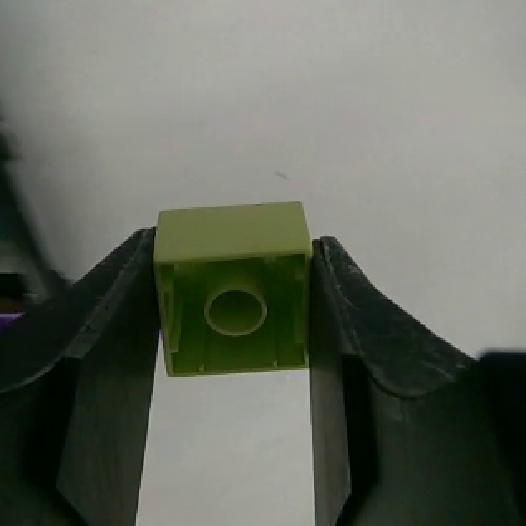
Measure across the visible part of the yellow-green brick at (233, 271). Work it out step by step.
True size ≈ 3.7 cm
Edges: (230, 206), (239, 371)
Size in the image = √((239 − 230)² + (371 − 206)²) = 165 px
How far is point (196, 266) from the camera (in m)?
0.131
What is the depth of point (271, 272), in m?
0.134
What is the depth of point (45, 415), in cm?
6.7
